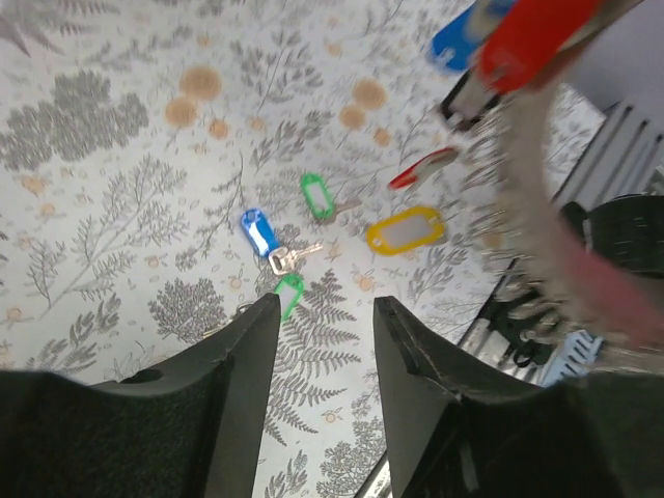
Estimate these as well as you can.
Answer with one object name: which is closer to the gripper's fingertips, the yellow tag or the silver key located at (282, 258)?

The silver key.

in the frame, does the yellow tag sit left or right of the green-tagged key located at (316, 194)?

Right.

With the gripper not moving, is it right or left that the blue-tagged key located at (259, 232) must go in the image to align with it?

Right.

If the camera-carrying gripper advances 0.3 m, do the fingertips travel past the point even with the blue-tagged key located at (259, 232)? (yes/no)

Yes.

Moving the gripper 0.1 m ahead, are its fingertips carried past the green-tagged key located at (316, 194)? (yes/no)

No.

